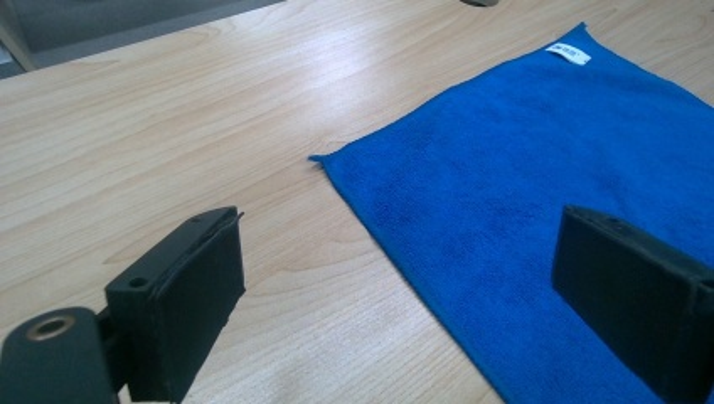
(1) Depth-wise, which is further back, the white label at pixel column 566, row 53 or point column 303, row 133?
Solution: the white label at pixel column 566, row 53
(2) Report the depth value at the blue cloth at pixel column 546, row 152. A rough figure will do.
Solution: 25 centimeters
(3) So how far away from us is point column 526, row 382 in this picture? A rough figure will do.
Solution: 16 centimeters
(4) From where the camera stands, is point column 53, row 51 or point column 394, row 244 closer?
Solution: point column 394, row 244
